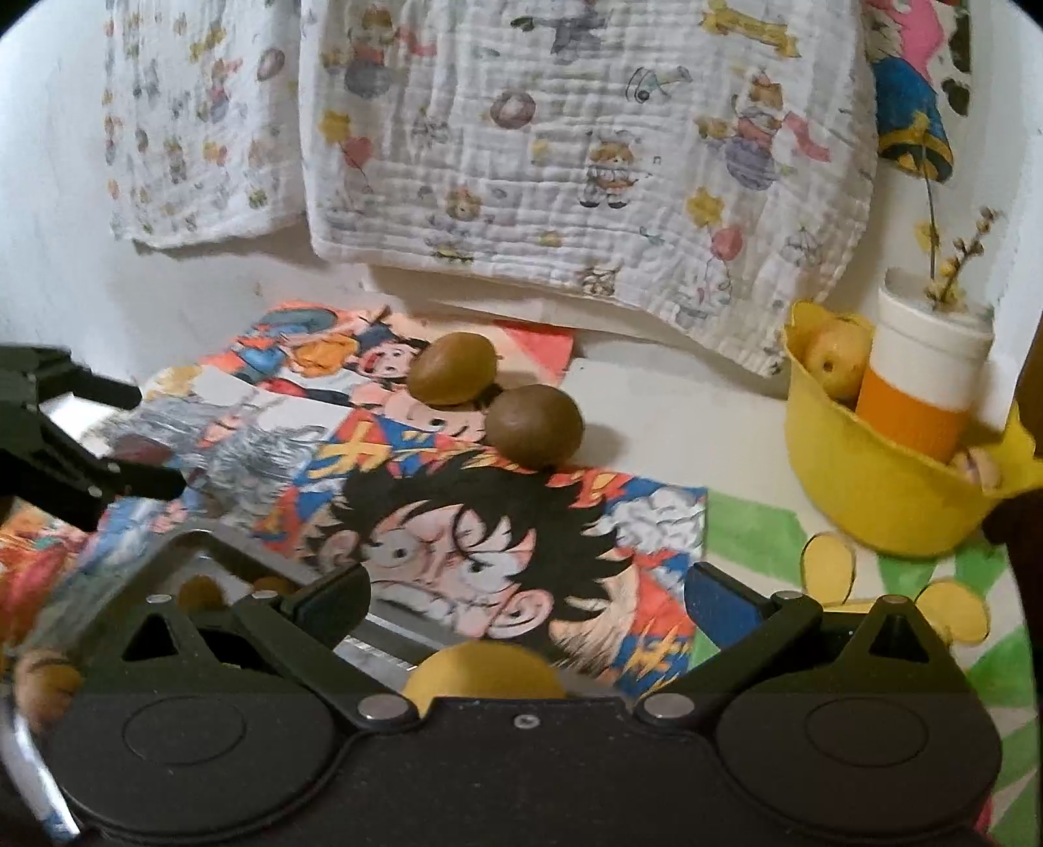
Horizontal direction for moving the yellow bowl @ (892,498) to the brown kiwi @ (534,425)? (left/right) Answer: Left.
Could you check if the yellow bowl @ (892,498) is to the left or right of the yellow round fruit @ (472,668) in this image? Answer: Right.
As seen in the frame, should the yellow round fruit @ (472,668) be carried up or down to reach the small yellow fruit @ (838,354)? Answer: Up.
